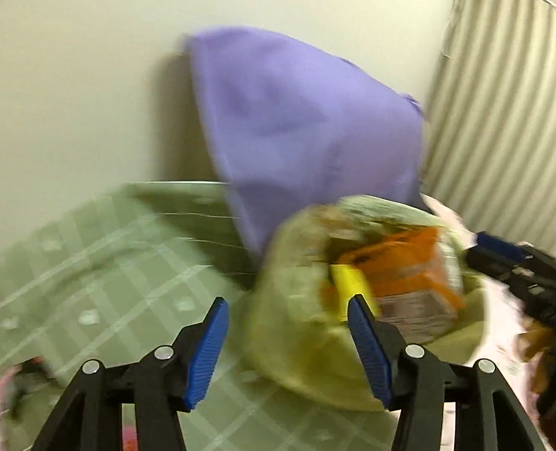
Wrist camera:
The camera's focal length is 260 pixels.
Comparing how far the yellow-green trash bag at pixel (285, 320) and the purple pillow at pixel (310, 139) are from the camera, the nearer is the yellow-green trash bag.
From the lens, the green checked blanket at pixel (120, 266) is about 24.7 cm away.
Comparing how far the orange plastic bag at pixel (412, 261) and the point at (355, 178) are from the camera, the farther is the point at (355, 178).
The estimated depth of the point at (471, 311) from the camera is 21.7 cm.
